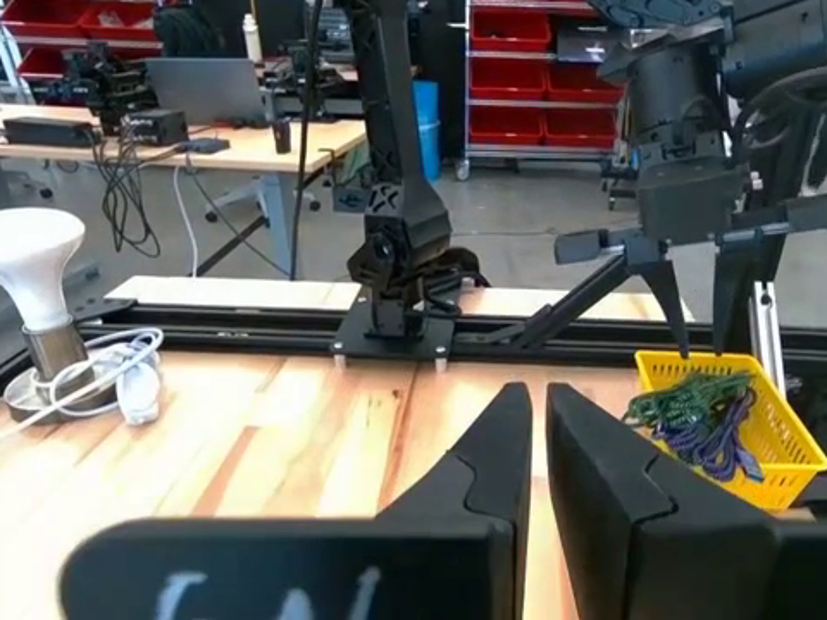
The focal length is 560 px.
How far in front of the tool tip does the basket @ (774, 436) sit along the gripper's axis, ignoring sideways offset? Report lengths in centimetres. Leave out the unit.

29.7

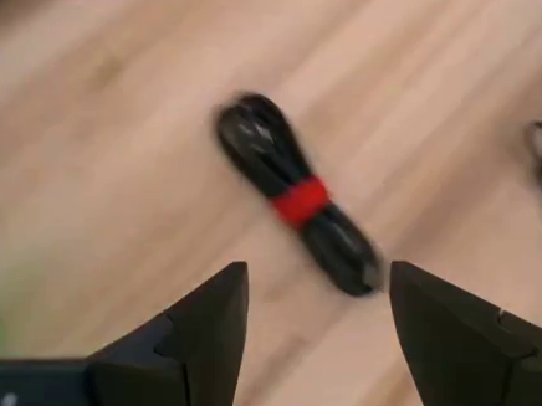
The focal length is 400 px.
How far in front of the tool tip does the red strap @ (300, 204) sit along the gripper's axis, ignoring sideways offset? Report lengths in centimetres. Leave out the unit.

10.3

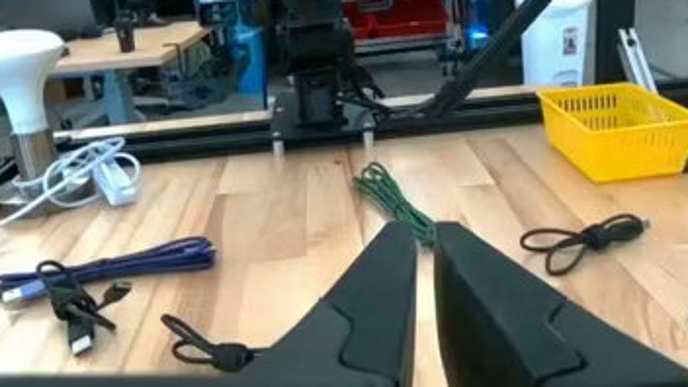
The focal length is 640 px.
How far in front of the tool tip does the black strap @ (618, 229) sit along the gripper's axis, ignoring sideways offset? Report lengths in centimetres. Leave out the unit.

34.2

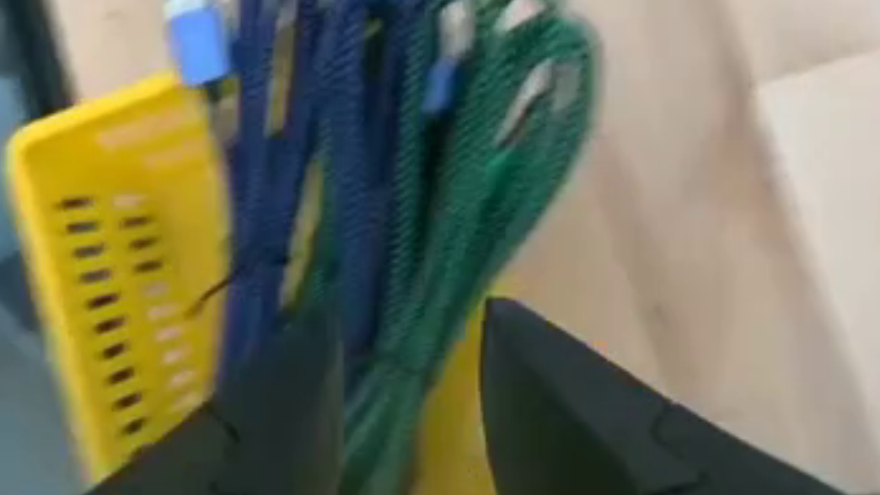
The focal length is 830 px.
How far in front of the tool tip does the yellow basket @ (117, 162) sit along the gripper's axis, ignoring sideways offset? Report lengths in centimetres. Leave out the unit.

12.9

